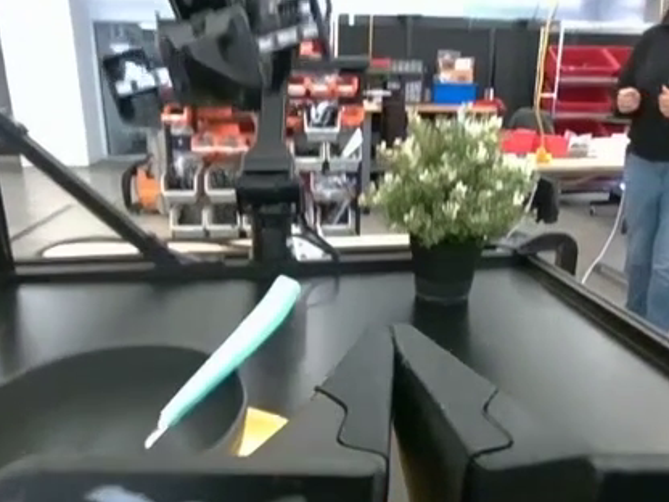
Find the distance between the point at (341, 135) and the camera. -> Maybe 2.24 meters.
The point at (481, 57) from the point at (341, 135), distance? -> ~2.06 meters
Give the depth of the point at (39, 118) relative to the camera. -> Looks like 4.71 meters.
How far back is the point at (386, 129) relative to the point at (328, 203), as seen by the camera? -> 0.50 meters behind.
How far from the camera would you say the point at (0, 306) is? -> Close to 0.59 meters.
